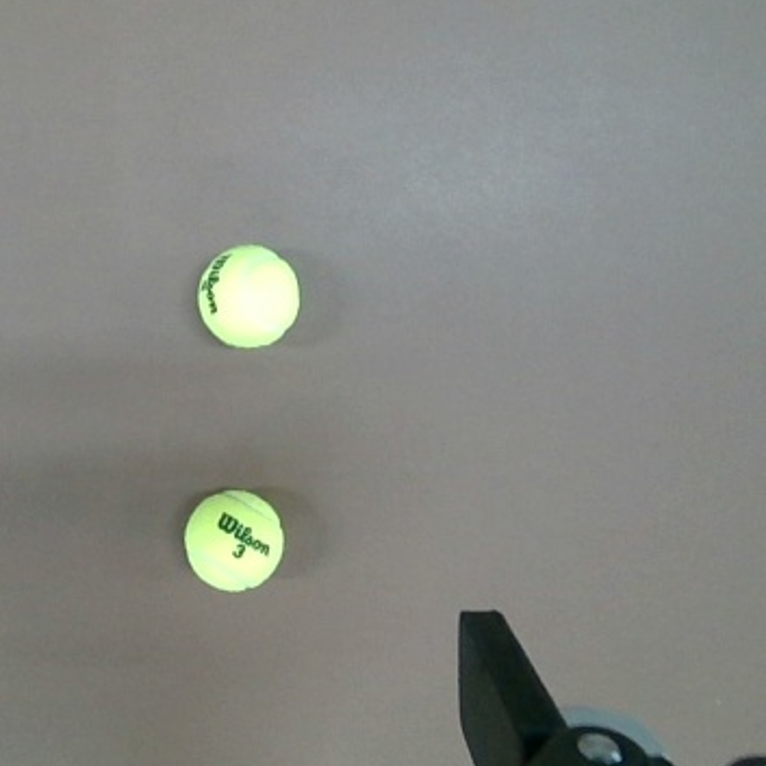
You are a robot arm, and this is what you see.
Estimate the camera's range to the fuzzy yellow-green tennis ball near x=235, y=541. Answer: 56.3 centimeters
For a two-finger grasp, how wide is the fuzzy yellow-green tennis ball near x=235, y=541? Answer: 6.7 centimeters
